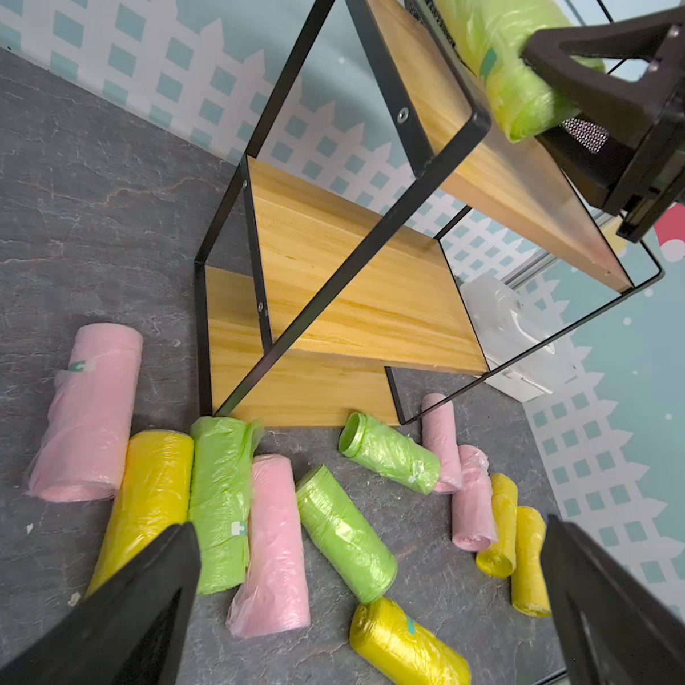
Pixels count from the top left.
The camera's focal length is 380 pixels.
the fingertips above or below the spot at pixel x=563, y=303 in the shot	below
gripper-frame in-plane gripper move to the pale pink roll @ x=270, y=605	7.8 cm to the left; 24.5 cm down
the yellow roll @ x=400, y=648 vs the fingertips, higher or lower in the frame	lower
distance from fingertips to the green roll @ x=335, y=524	32.3 cm
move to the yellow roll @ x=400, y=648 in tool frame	3.4 cm to the right; 32.9 cm down; 13.6 cm forward
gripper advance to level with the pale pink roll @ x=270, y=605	12.5 cm
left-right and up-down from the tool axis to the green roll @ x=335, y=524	3.0 cm to the left; 25.0 cm down
